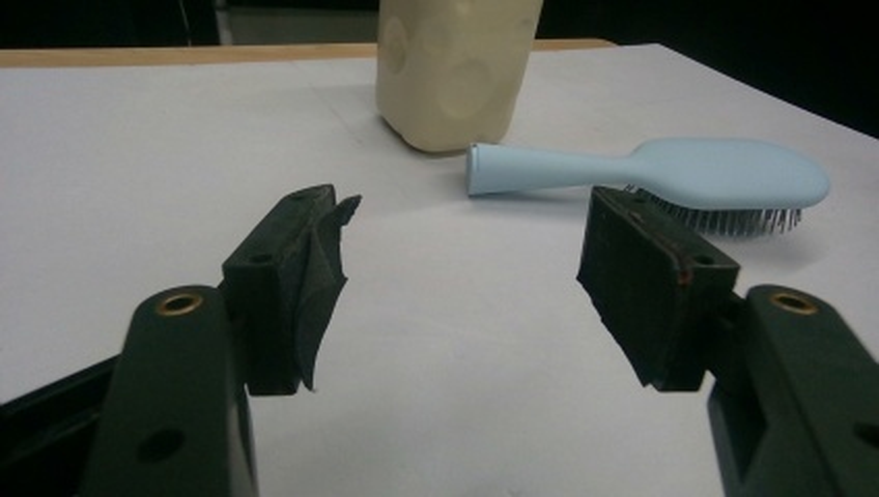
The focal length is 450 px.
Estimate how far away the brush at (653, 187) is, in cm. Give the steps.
Actual size ≈ 21.1 cm
Endpoints: (467, 187), (828, 187)
Apparent size = 828 - 467 = 361 px
Depth = focal length × actual size / apparent size = 450 × 21.1 / 361 = 26.3 cm
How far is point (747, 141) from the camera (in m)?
0.291
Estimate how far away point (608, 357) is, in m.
0.194
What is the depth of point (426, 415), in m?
0.161
